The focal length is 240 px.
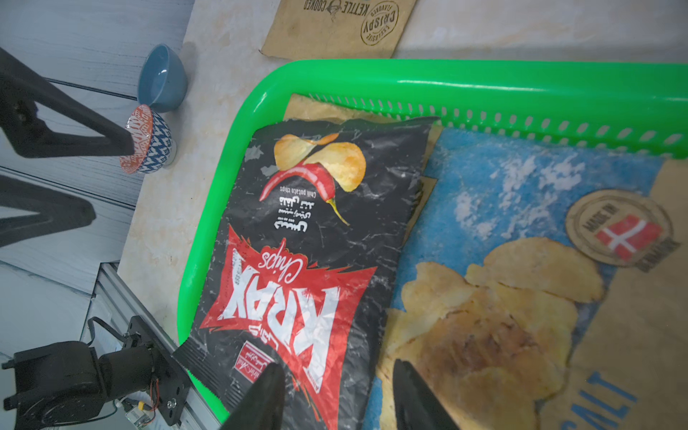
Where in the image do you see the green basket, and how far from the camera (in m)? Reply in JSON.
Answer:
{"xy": [483, 80], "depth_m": 0.122}

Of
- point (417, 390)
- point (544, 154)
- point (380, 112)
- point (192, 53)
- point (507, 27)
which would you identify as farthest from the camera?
point (192, 53)

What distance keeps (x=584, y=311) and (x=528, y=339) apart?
22 mm

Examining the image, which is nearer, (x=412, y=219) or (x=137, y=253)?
(x=412, y=219)

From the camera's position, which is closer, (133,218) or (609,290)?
(609,290)

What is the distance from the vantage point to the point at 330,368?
132 mm

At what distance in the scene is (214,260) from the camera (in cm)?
20.2

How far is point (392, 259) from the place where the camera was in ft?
0.406

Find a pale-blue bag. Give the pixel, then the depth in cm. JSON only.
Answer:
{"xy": [501, 238], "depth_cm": 10.9}

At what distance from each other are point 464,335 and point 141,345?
0.488 meters

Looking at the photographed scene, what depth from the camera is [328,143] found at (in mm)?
158

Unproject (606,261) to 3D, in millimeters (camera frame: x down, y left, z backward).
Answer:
(11, -101, -91)

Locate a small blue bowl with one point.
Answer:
(161, 77)

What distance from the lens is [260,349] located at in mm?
160

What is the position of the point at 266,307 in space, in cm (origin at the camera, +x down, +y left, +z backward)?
(4.9, 4.8, -16.1)

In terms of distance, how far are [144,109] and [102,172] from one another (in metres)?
0.194

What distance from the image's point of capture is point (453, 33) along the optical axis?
226 mm

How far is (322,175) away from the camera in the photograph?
0.505 feet

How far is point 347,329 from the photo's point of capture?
129mm

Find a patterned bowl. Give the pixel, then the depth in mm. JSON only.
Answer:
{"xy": [147, 139], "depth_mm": 432}

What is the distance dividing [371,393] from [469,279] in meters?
0.078
